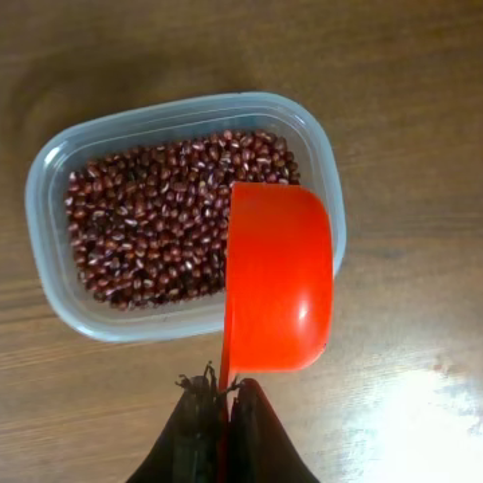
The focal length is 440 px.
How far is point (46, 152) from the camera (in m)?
0.220
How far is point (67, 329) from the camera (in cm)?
29.9
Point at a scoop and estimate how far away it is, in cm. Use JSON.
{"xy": [281, 250], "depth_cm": 10.9}
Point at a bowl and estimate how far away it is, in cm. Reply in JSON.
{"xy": [191, 118], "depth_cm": 22.7}
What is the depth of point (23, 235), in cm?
29.6
